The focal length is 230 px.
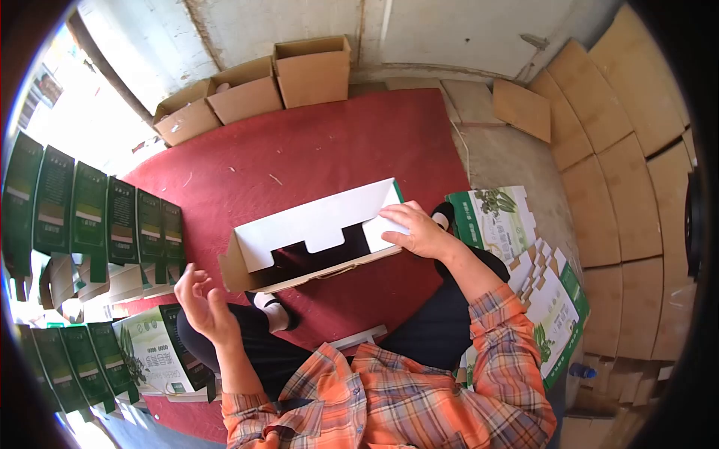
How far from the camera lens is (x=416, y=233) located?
366 millimetres

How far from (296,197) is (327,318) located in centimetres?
44.5

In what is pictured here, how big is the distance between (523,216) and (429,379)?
0.888m

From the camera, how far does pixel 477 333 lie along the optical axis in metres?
0.321

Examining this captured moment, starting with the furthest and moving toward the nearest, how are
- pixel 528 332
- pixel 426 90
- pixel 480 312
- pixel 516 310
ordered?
1. pixel 426 90
2. pixel 480 312
3. pixel 516 310
4. pixel 528 332

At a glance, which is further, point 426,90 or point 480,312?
point 426,90

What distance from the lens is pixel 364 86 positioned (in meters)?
0.943

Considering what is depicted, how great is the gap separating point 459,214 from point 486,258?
16.13 inches

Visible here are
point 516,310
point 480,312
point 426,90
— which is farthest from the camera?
point 426,90

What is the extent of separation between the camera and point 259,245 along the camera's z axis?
0.430 m

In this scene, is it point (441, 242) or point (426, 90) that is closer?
point (441, 242)

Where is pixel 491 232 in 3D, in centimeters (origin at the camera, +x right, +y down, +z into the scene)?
(54.9, 3.6, 79.6)

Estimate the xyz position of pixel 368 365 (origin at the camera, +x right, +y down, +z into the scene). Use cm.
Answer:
(2.7, 26.1, 36.1)

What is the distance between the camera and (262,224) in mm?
434

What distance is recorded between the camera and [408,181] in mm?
855

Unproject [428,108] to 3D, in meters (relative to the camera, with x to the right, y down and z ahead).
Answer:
(0.321, -0.490, 0.854)

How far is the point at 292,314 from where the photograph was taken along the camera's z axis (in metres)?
0.717

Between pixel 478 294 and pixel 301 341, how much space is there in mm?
617

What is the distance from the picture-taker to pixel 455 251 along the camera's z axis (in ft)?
1.108

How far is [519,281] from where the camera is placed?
71.5 centimetres

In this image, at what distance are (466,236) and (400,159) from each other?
1.279ft

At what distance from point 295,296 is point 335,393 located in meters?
0.485
